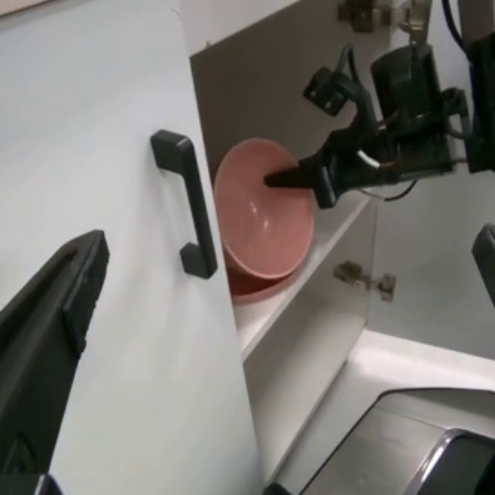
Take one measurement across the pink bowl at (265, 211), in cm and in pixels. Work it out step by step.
Physical size ≈ 15.1 cm
Edge pixels: (254, 138), (276, 278)
Size in pixels = √((276 − 254)² + (278 − 138)²) = 142 px
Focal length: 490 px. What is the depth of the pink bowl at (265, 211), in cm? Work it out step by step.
Distance = focal length × physical size / size in pixels = 490 × 15.1 / 142 = 52.1 cm
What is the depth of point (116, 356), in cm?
29.8
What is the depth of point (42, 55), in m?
0.201
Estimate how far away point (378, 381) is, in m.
0.926
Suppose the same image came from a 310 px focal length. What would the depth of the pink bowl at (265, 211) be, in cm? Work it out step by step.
Distance = focal length × physical size / size in pixels = 310 × 15.1 / 142 = 33.0 cm
